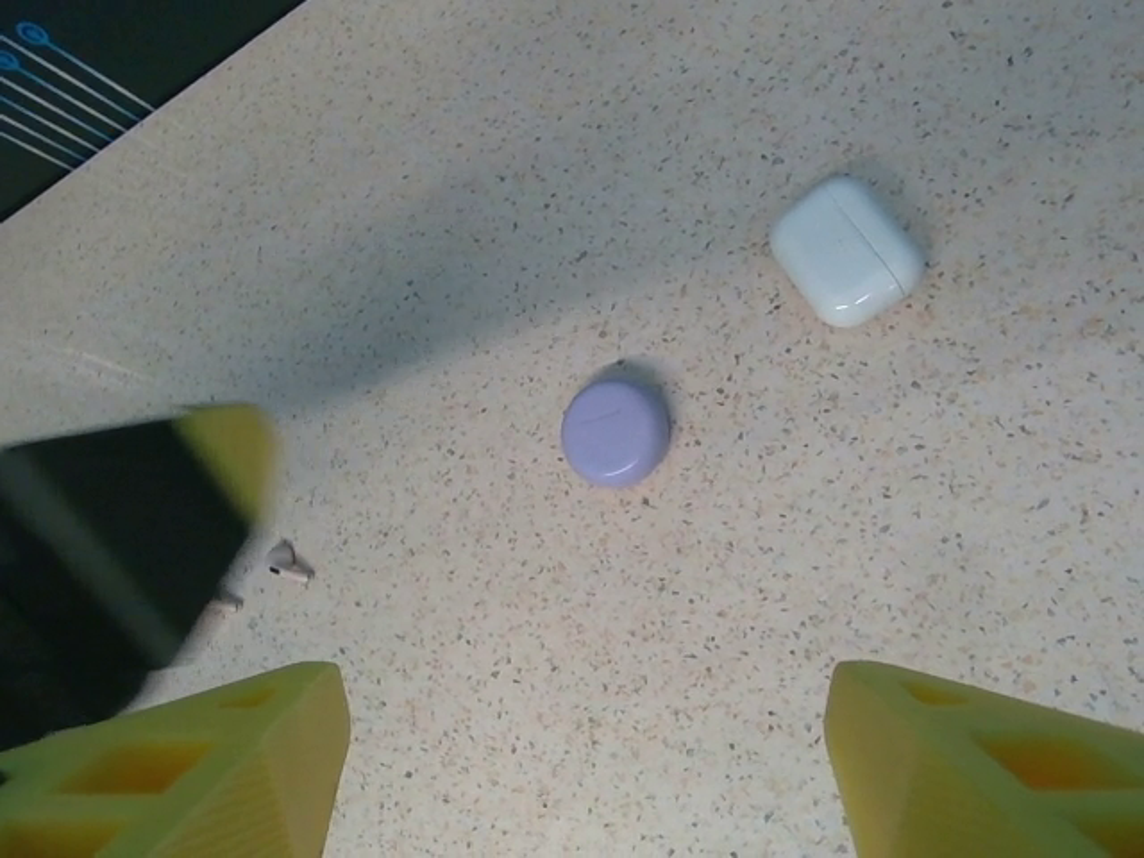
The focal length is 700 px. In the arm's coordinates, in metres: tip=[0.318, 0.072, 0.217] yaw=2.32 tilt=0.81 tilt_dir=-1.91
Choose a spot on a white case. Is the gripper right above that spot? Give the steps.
White case: pixel (848, 249)
Going straight down, the gripper lands at: (814, 632)
Offset right in the picture ≈ 0.028 m
Offset up in the picture ≈ 0.146 m
Picture right, in the arm's axes = (cos(yaw), sin(yaw)) = (cos(2.32), sin(2.32)) = (-0.681, 0.732)
Picture up, in the arm's axes = (-sin(yaw), cos(yaw)) = (-0.732, -0.681)
Move = offset right × picture right + offset up × picture up = 0.028 × (-0.681, 0.732) + 0.146 × (-0.732, -0.681) = (-0.126, -0.079) m
New position = tip + move = (0.318, 0.072) + (-0.126, -0.079) = (0.192, -0.007) m
Length of the move = √((-0.126)² + (-0.079)²) = 0.149 m
Lined up (within 0.02 m)? 0.149 ≥ 0.02, so no
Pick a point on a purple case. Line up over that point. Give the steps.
Purple case: pixel (617, 429)
Going straight down, the gripper lands at: (814, 632)
Offset right in the picture ≈ -0.073 m
Offset up in the picture ≈ 0.086 m
Picture right, in the arm's axes = (cos(yaw), sin(yaw)) = (cos(2.32), sin(2.32)) = (-0.681, 0.732)
Picture up, in the arm's axes = (-sin(yaw), cos(yaw)) = (-0.732, -0.681)
Move = offset right × picture right + offset up × picture up = -0.073 × (-0.681, 0.732) + 0.086 × (-0.732, -0.681) = (-0.013, -0.112) m
New position = tip + move = (0.318, 0.072) + (-0.013, -0.112) = (0.305, -0.040) m
Length of the move = √((-0.013)² + (-0.112)²) = 0.113 m
Lined up already (within 0.02 m)? 0.113 ≥ 0.02, so no
